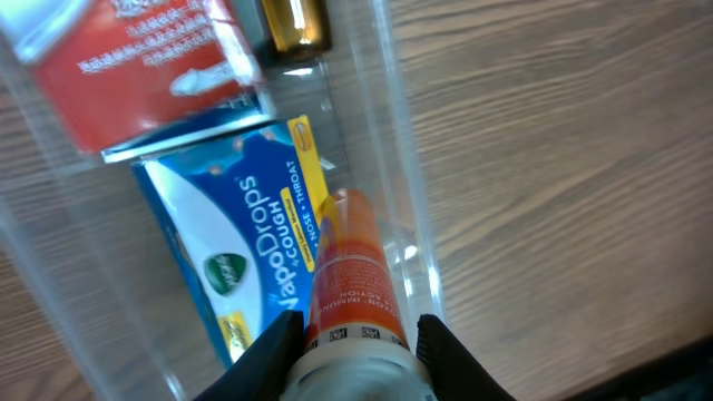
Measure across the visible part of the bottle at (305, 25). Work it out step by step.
Physical size ≈ 2.3 cm
Endpoints: (272, 32), (328, 22)
Size in pixels = √((328 - 272)² + (32 - 22)²) = 57 px
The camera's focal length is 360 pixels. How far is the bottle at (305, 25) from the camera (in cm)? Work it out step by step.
Distance from the camera = focal length · physical size / size in pixels = 360 · 2.3 / 57 = 14.5 cm
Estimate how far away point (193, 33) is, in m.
0.121
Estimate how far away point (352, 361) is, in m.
0.067
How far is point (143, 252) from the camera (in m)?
0.216
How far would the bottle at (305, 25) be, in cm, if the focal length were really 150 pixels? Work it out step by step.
Distance from the camera = focal length · physical size / size in pixels = 150 · 2.3 / 57 = 6.1 cm
